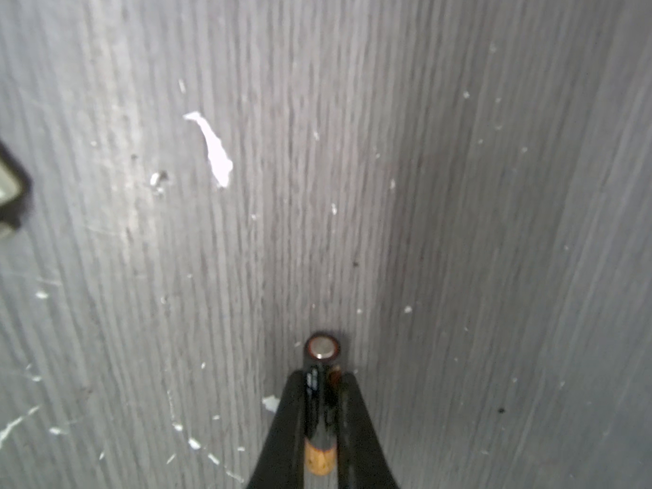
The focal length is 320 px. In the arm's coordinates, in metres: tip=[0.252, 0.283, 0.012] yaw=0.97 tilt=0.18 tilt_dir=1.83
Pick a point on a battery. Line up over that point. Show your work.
Battery: at (322, 348)
Going straight down, the gripper lands at: (316, 390)
Gap right in the image ~ 0.001 m
Gap up in the image ~ 0.016 m
Image right, in the arm's axes = (cos(yaw), sin(yaw)) = (cos(0.97), sin(0.97)) = (0.565, 0.825)
Image up, in the arm's axes = (-sin(yaw), cos(yaw)) = (-0.825, 0.565)
Move = gap right * image right + gap up * image up = 0.001 * (0.565, 0.825) + 0.016 * (-0.825, 0.565) = (-0.013, 0.010) m
Goal = tip + move = (0.252, 0.283) + (-0.013, 0.010) = (0.239, 0.293) m
Distance to move = sqrt((-0.013)**2 + 0.010**2) = 0.016 m
Lined up before the move (within 0.02 m)? 0.016 < 0.02, so yes
